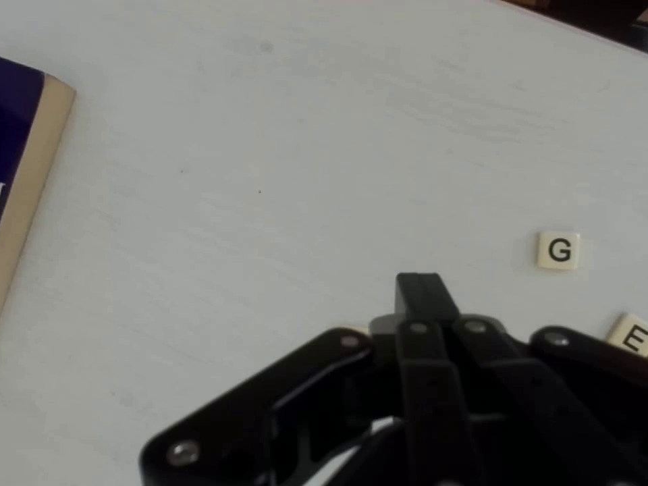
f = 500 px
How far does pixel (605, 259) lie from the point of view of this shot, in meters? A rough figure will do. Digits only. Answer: 0.25
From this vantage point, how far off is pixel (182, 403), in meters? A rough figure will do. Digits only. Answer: 0.27
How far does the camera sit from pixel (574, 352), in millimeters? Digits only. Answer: 114
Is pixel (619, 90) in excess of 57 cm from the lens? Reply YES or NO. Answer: NO
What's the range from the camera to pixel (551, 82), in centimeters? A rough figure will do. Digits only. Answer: 25
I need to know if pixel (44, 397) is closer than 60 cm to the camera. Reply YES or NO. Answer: YES
